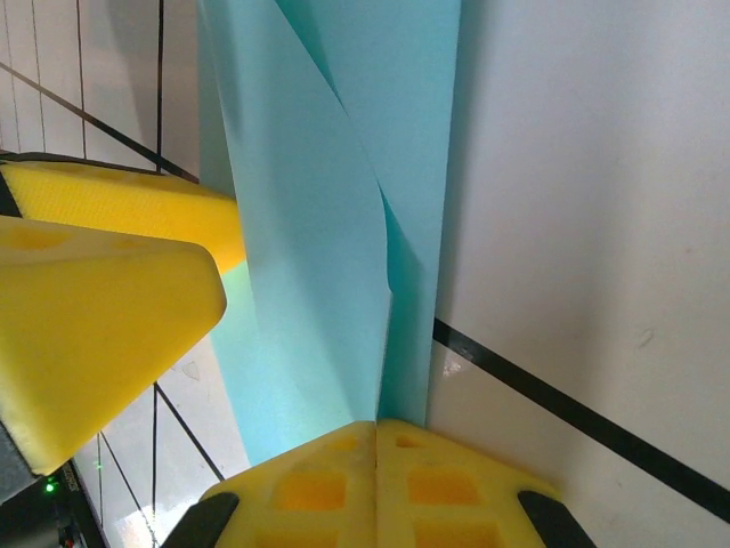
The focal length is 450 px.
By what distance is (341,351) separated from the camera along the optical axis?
101mm

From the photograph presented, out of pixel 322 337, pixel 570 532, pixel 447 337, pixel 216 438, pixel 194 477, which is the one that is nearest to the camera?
pixel 570 532

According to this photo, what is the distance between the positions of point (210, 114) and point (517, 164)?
99 mm

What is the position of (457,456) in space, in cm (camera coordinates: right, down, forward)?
(1.5, 2.9, 7.4)

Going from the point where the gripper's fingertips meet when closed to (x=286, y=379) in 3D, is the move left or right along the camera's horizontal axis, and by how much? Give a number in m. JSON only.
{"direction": "left", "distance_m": 0.023}

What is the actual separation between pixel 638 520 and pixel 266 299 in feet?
0.299

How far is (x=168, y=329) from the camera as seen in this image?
78 millimetres

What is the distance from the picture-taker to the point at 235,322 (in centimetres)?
13.9

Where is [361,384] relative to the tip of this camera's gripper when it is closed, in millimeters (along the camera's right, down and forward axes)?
(-3, -12, 5)

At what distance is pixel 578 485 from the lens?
0.067m

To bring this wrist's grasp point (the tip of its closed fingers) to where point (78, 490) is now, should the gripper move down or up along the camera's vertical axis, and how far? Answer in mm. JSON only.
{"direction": "down", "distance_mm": 146}

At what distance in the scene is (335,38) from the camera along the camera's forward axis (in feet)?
0.294

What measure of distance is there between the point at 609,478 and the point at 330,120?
0.262ft

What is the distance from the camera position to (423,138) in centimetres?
7.8

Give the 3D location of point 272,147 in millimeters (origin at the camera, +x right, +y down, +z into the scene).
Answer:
(-22, -31, 108)

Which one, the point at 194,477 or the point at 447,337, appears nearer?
the point at 447,337

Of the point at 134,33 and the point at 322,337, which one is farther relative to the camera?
the point at 134,33

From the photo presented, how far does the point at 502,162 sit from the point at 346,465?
0.175 ft

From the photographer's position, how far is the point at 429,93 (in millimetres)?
76

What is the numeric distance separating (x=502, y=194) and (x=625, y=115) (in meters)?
0.019

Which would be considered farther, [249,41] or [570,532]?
[249,41]

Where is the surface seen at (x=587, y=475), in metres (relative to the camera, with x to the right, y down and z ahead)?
(0.033, 0.029, 0.066)

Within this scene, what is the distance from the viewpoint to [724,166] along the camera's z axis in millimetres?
50

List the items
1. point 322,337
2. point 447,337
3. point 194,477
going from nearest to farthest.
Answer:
1. point 447,337
2. point 322,337
3. point 194,477

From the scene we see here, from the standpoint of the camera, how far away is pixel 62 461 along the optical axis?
6.8cm

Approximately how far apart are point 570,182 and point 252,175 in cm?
7.9

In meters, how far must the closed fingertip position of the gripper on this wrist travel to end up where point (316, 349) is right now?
0.027
